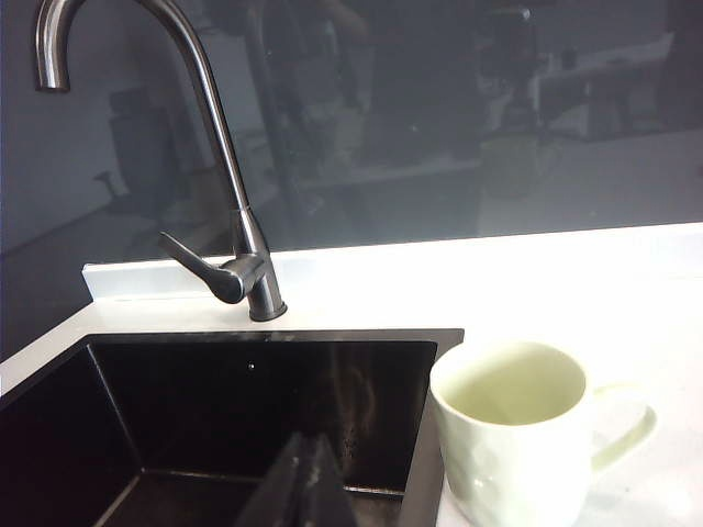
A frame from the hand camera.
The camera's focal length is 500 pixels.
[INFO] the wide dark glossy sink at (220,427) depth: 60.7 centimeters
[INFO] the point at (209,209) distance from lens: 68.6 centimeters
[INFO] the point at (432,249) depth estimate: 60.8 centimeters
